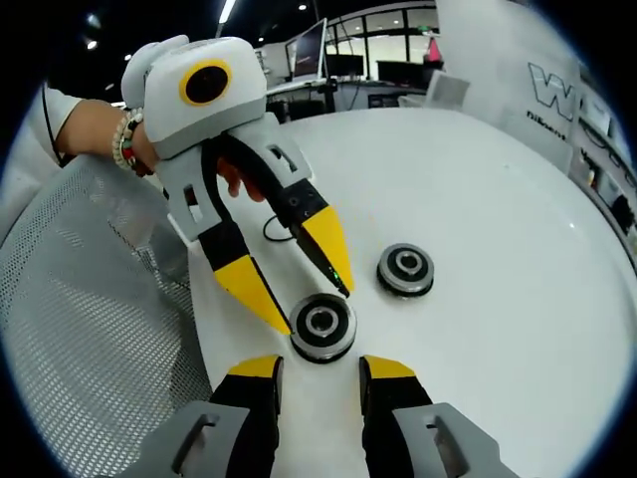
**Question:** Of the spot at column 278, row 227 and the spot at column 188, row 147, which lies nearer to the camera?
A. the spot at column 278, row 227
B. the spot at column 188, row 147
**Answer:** B.

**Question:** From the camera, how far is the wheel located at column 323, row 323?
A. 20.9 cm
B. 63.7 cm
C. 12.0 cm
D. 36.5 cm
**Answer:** C.

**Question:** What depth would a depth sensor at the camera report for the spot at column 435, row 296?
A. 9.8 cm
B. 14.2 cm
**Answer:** B.

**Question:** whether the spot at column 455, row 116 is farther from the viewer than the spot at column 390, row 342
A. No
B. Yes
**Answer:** B.

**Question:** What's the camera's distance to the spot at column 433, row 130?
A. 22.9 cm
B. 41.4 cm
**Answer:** B.

